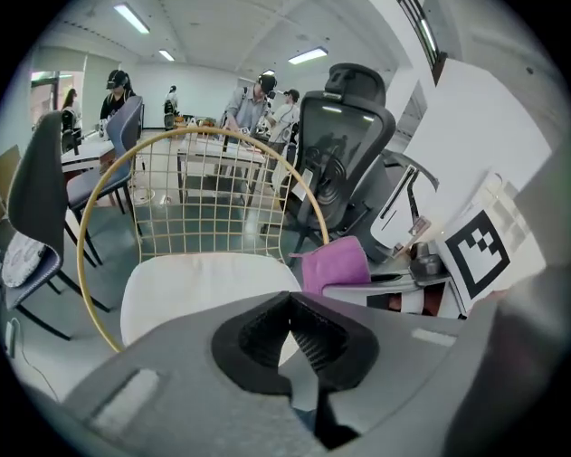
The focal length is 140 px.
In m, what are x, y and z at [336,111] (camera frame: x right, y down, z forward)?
(0.209, -0.485, 0.442)

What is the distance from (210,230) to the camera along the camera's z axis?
39.17 inches

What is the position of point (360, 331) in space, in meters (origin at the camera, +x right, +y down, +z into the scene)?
(0.035, 0.048, 0.050)

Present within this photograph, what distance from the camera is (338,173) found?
0.600m

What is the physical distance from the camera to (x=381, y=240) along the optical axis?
1.204 m

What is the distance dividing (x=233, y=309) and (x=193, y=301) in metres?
0.256

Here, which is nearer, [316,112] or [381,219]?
[316,112]

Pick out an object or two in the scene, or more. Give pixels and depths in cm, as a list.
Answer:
- cloth [336,267]: 16.0 cm

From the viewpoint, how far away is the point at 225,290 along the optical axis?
0.289 m

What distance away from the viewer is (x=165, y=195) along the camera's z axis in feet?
4.116

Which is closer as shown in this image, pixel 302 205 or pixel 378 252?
pixel 302 205

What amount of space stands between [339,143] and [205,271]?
0.681 meters

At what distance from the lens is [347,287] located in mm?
130

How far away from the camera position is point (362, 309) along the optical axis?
72 millimetres

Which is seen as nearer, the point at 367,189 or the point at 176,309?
the point at 176,309

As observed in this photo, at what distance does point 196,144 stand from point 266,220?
869 millimetres

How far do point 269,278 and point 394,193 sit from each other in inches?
52.09

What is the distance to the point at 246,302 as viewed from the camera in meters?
0.086
